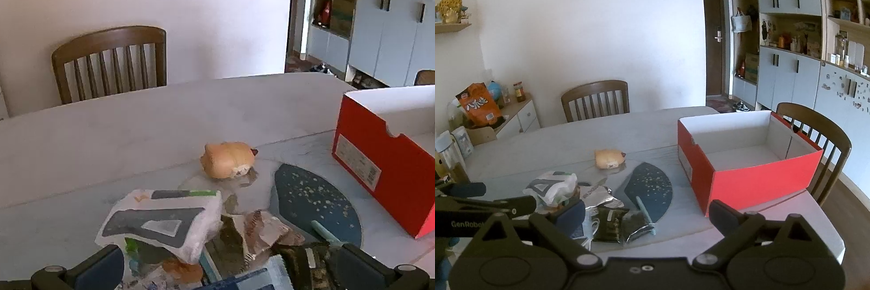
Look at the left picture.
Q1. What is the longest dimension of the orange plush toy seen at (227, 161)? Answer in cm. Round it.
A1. approximately 8 centimetres

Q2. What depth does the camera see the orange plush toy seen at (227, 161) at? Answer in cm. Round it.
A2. approximately 44 centimetres

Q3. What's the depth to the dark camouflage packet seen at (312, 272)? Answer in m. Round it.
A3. approximately 0.30 metres

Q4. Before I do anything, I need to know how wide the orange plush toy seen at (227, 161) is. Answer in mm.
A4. approximately 50 millimetres

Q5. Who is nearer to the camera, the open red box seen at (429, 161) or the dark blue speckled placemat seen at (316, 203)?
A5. the open red box

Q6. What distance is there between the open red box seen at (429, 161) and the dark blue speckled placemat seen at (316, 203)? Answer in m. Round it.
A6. approximately 0.16 metres

